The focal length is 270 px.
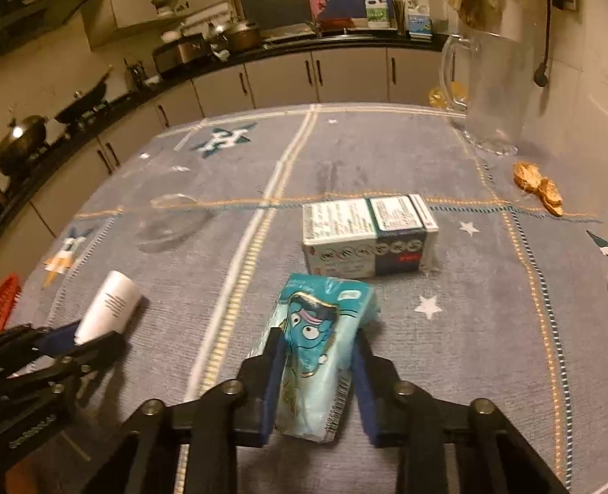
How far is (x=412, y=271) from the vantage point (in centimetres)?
15.9

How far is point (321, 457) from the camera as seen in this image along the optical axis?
0.309 feet

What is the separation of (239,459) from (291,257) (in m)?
0.129

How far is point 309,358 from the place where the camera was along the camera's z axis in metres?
0.106

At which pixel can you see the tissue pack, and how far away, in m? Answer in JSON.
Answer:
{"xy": [319, 349], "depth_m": 0.107}

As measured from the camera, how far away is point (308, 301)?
12.3 cm

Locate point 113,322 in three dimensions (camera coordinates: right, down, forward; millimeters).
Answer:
(-130, 48, 145)

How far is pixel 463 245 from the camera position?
166 millimetres

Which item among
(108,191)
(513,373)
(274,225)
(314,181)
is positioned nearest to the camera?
(513,373)

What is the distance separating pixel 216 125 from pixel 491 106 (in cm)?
42.2

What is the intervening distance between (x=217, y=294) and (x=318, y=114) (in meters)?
0.322

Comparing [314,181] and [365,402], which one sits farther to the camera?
[314,181]

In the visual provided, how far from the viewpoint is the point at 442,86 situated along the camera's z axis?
0.279 meters

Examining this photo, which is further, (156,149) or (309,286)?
(156,149)

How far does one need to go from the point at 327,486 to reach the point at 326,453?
0.056ft

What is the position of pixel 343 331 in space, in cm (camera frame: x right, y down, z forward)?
(1.7, 3.5, 10.9)

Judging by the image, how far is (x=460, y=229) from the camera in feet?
0.579

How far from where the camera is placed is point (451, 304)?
13.8 cm
